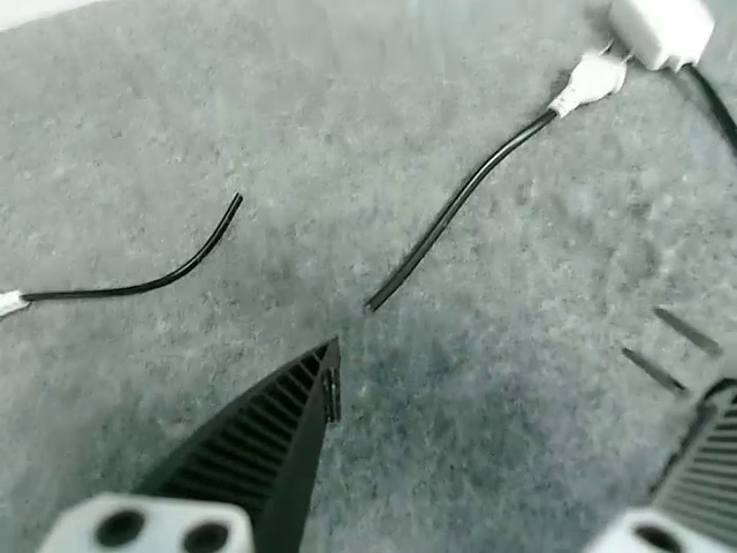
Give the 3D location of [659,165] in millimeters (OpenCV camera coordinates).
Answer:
(130, -50, 233)

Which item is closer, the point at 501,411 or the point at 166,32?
the point at 501,411

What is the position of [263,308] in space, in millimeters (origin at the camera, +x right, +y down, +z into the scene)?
(-48, 14, 237)

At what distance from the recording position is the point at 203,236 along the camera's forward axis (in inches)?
10.41

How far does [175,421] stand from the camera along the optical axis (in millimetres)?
218

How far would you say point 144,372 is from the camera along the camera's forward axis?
0.764 feet

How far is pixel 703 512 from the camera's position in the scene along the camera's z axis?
0.248ft

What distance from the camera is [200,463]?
0.087 metres

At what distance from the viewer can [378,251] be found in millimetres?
240

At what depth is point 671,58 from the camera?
250 millimetres

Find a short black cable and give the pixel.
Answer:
[455,207]

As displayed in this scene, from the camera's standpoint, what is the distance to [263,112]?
0.300 meters

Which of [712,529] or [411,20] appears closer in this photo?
[712,529]

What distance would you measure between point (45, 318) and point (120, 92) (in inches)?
6.24

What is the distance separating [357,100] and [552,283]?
0.150m

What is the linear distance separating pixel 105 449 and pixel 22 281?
0.114m

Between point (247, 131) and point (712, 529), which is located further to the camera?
point (247, 131)

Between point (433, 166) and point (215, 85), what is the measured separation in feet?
0.505
